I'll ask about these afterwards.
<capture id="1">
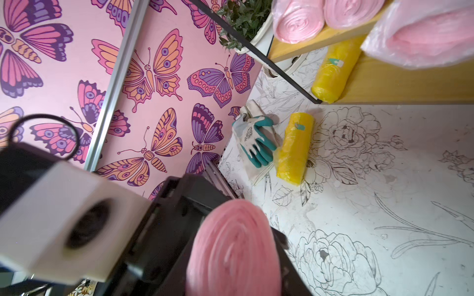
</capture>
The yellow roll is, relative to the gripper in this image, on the right.
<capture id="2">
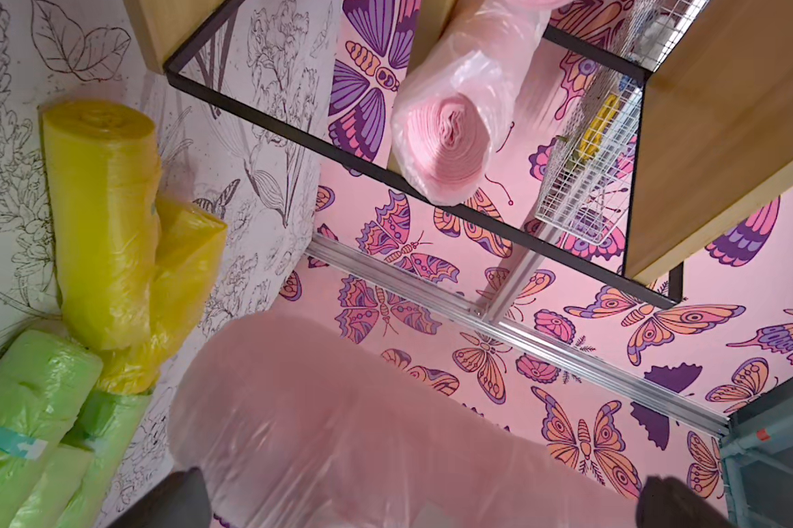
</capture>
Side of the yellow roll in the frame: left.
